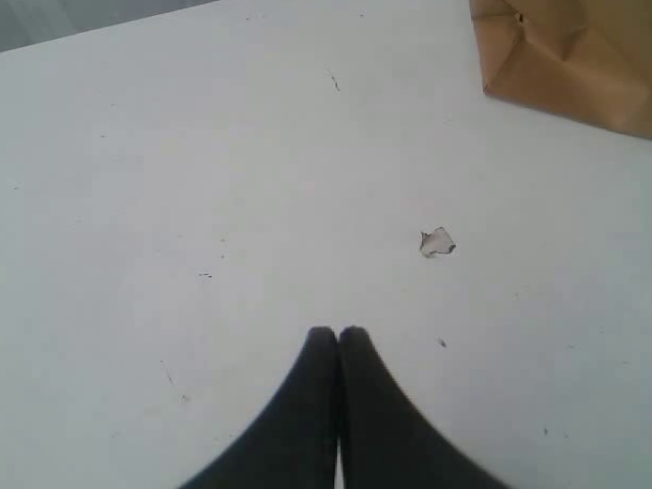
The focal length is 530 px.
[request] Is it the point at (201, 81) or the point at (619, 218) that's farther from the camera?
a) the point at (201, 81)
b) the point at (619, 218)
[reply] a
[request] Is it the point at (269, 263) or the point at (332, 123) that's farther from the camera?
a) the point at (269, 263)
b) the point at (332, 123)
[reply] b
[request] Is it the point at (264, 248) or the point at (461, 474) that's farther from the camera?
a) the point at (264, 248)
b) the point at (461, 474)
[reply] a
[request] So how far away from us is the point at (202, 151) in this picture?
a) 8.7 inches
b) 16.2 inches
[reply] b
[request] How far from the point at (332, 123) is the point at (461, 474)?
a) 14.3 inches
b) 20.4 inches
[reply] a
